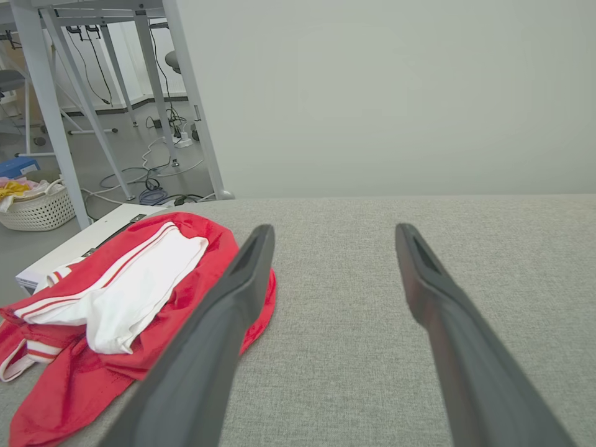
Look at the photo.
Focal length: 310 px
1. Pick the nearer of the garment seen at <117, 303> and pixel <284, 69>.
The garment seen at <117, 303>
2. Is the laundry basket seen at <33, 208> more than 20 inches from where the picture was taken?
Yes
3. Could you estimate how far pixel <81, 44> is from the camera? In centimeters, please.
210.7 centimeters
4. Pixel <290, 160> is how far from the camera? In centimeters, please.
70.2 centimeters
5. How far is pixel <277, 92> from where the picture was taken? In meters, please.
0.617 meters
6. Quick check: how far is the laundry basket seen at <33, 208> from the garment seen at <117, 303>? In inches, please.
46.3 inches
